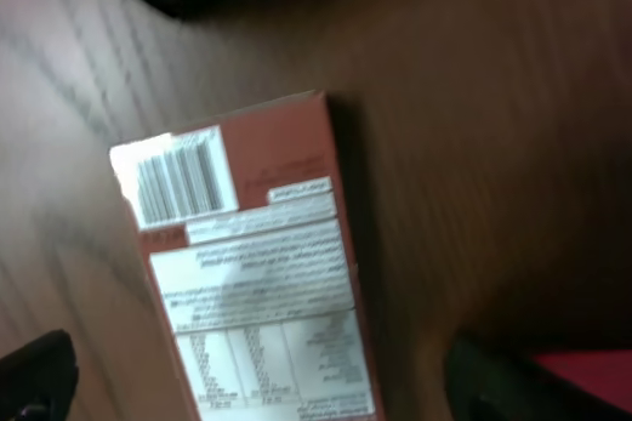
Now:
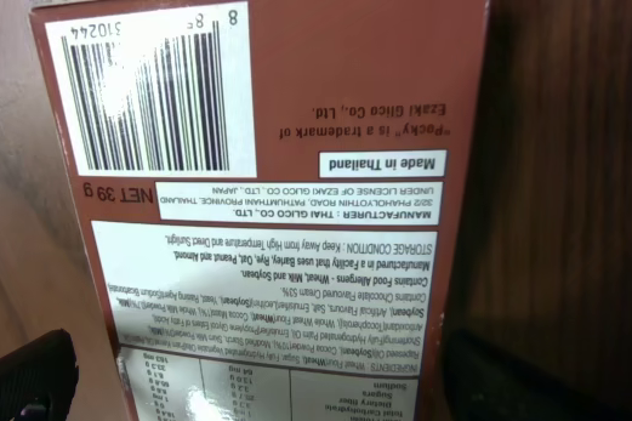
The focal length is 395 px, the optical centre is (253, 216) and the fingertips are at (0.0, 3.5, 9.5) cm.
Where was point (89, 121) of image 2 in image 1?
[145, 198]
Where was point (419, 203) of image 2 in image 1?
[324, 205]
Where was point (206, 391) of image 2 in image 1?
[233, 352]
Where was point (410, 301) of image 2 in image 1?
[336, 260]
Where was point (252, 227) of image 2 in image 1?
[242, 237]
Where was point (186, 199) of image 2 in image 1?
[204, 229]
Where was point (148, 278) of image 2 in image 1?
[187, 283]
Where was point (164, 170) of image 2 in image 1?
[189, 215]
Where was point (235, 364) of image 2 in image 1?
[248, 327]
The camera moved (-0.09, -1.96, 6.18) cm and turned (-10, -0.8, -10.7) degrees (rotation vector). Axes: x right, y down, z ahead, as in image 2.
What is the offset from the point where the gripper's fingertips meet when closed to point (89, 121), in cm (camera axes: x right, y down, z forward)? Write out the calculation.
In image 1: (145, 198)
Lens distortion: small
With the camera's turn undone = (145, 198) rotated by (10, 0.8, 10.7) degrees = (160, 108)
Disparity in x = 160 - 89 = 71 px
Pixels from centre = 160 - 253 = -93 px
Depth = (focal length * move right - pixels from centre * move ahead) / disparity = (395 * (-0.09) - (-93) * 6.18) / 71 = (-35.55 - (-574.74)) / 71 = 539.19 / 71 = 7.6 cm
Right of the camera = (x - centre x) * depth / focal length = (89 - 253) * 7.6 / 395 = -3.2 cm
Down from the camera = (y - centre y) * depth / focal length = (121 - 216) * 7.6 / 395 = -1.8 cm
From the fingertips = (right, down, depth) - fingertips = (-3.2, -1.8, 7.6) - (0.0, 3.5, 9.5) = (-3.2, -5.3, -1.9) cm
Is that point where the fingertips would close? no
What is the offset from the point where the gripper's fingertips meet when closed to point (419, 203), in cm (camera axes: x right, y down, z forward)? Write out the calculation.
In image 1: (324, 205)
Lens distortion: small
With the camera's turn undone = (324, 205) rotated by (10, 0.8, 10.7) degrees = (338, 150)
Disparity in x = 338 - 419 = -81 px
Pixels from centre = 338 - 253 = 85 px
Depth = (focal length * move right - pixels from centre * move ahead) / disparity = (395 * (-0.09) - 85 * 6.18) / (-81) = (-35.55 - 525.3) / (-81) = -560.85 / (-81) = 6.9 cm
Right of the camera = (x - centre x) * depth / focal length = (419 - 253) * 6.9 / 395 = 2.9 cm
Down from the camera = (y - centre y) * depth / focal length = (203 - 216) * 6.9 / 395 = -0.2 cm
From the fingertips = (right, down, depth) - fingertips = (2.9, -0.2, 6.9) - (0.0, 3.5, 9.5) = (2.9, -3.7, -2.6) cm
Is that point where the fingertips would close? no
